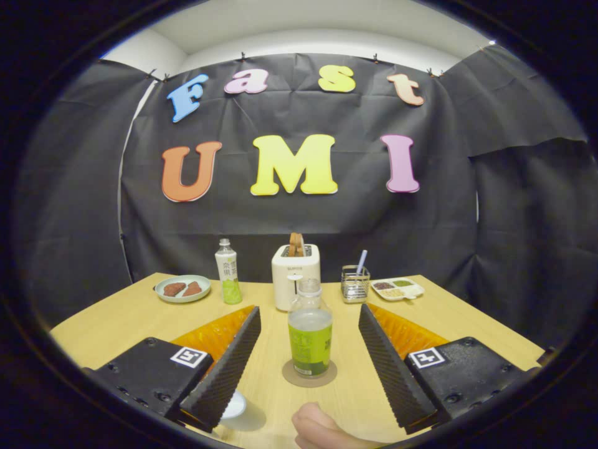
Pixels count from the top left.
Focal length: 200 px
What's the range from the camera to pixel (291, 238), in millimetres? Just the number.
575
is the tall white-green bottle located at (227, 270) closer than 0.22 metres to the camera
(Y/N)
N
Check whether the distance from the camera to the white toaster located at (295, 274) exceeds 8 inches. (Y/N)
Y
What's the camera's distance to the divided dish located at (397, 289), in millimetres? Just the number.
569
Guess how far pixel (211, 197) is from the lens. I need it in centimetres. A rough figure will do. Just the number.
77
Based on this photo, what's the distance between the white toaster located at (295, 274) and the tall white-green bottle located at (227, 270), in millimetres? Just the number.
195
